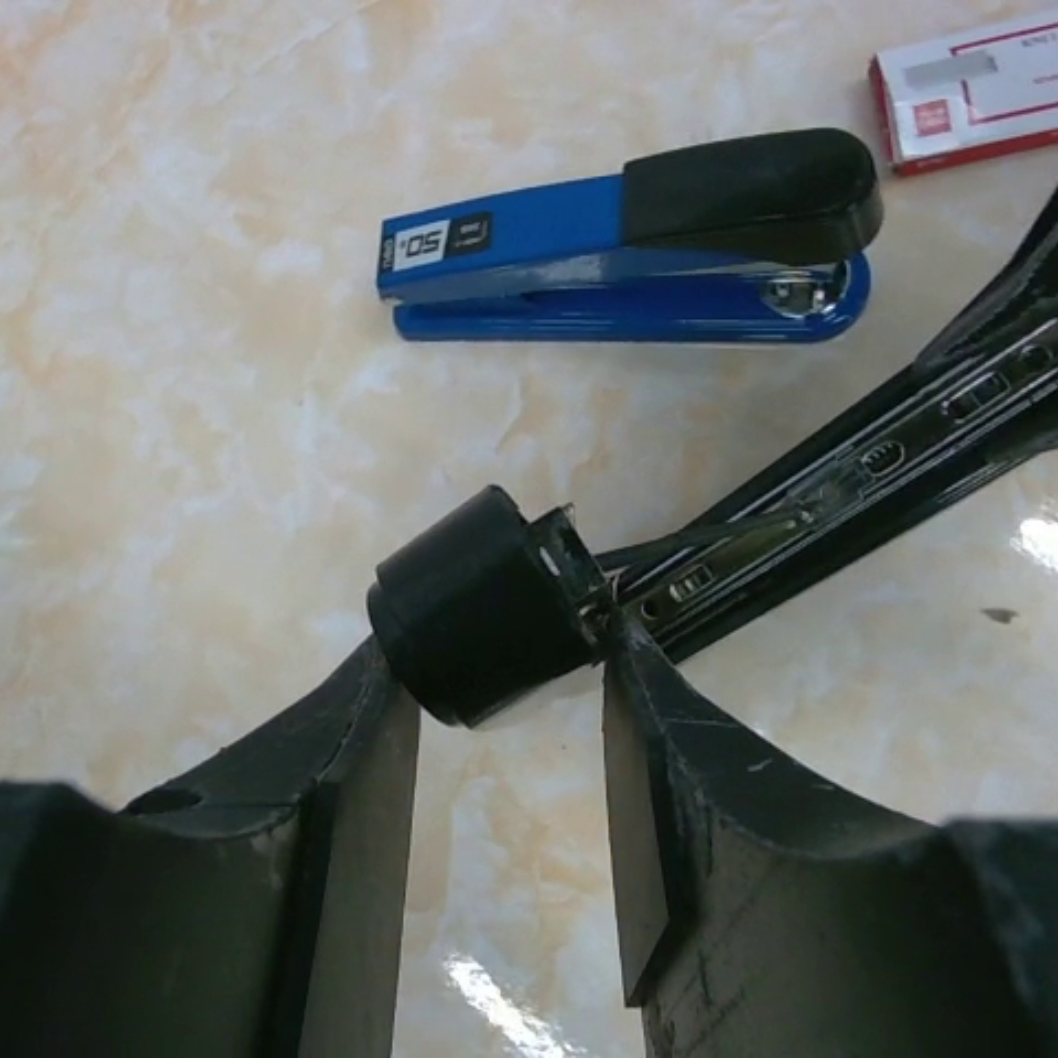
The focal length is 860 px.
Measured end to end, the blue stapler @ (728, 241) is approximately 0.143 metres.
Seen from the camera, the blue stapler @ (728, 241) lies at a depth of 0.222 metres.
